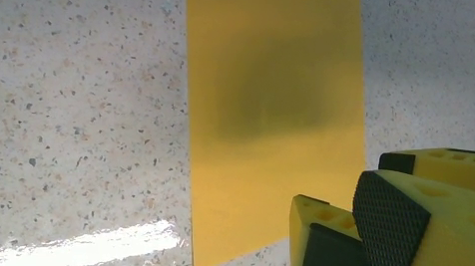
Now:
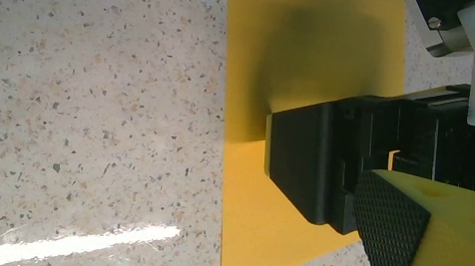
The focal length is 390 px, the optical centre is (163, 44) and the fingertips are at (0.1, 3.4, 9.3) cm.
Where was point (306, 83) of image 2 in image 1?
[267, 76]
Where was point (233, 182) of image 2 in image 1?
[199, 170]
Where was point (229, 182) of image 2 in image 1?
[195, 170]
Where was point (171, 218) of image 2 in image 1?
[142, 205]
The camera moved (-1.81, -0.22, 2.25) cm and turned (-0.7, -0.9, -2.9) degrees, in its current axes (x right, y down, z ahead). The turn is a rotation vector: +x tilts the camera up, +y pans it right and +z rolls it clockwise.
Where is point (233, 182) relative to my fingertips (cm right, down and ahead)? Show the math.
Same point in image 1: (199, 170)
Lens distortion: small
Corrected for the turn = (199, 170) rotated by (0.7, 0.9, 2.9) degrees = (199, 167)
Disparity in x = 199 - 233 = -34 px
Pixels from centre = 199 - 163 = 36 px
Depth = (focal length * move right - pixels from centre * move ahead) / disparity = (390 * (-1.81) - 36 * 2.25) / (-34) = (-705.9 - 81) / (-34) = -786.9 / (-34) = 23.1 cm
Right of the camera = (x - centre x) * depth / focal length = (233 - 163) * 23.1 / 390 = 4.1 cm
Down from the camera = (y - centre y) * depth / focal length = (182 - 44) * 23.1 / 390 = 8.2 cm
Offset = (right, down, depth) - fingertips = (4.1, 8.2, 23.1) - (0.1, 3.4, 9.3) = (4.0, 4.8, 13.8) cm
If I closed now, would that point be between the fingertips? no
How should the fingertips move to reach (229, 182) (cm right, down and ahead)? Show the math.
Same point in image 1: (195, 170)
Lens distortion: small
Corrected for the turn = (195, 170) rotated by (0.7, 0.9, 2.9) degrees = (195, 167)
Disparity in x = 195 - 229 = -34 px
Pixels from centre = 195 - 163 = 32 px
Depth = (focal length * move right - pixels from centre * move ahead) / disparity = (390 * (-1.81) - 32 * 2.25) / (-34) = (-705.9 - 72) / (-34) = -777.9 / (-34) = 22.9 cm
Right of the camera = (x - centre x) * depth / focal length = (229 - 163) * 22.9 / 390 = 3.9 cm
Down from the camera = (y - centre y) * depth / focal length = (182 - 44) * 22.9 / 390 = 8.1 cm
Offset = (right, down, depth) - fingertips = (3.9, 8.1, 22.9) - (0.1, 3.4, 9.3) = (3.8, 4.7, 13.6) cm
If I closed now, would that point be between the fingertips? no
